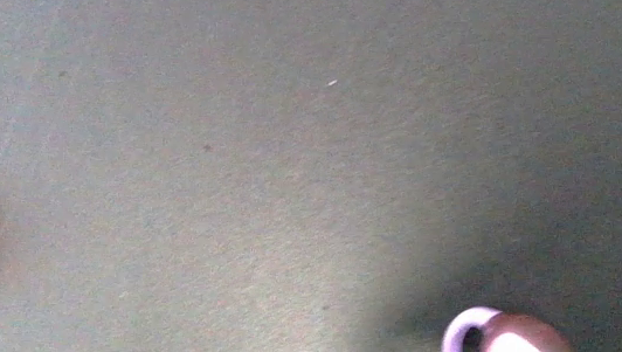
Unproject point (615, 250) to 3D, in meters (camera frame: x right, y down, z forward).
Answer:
(0.062, 0.015, 0.096)

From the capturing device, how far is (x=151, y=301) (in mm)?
162

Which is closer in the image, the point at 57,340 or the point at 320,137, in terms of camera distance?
the point at 320,137

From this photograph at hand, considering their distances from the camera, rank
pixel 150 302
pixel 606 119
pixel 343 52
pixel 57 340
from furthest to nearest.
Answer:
1. pixel 57 340
2. pixel 150 302
3. pixel 343 52
4. pixel 606 119

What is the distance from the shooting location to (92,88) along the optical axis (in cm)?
17.8

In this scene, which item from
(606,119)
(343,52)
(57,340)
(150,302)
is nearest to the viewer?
(606,119)

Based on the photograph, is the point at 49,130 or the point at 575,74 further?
the point at 49,130

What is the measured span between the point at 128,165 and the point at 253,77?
5.4 centimetres

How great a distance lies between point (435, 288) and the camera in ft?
0.38

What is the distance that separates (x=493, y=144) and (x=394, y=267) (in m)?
0.04

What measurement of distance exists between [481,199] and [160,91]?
103mm

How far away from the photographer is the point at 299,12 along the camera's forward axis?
0.14 m

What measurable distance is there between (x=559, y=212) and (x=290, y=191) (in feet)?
0.22

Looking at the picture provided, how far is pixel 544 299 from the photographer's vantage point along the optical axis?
0.339ft

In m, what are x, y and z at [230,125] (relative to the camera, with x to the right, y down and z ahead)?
(-0.022, -0.014, 0.148)

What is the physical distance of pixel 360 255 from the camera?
0.413ft

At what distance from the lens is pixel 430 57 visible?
117 mm

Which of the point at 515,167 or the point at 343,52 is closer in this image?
the point at 515,167

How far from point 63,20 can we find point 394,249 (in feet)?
0.47

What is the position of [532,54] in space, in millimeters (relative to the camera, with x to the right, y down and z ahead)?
(48, -27, 105)

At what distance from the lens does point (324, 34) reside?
132 mm

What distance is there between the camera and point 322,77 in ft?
0.43
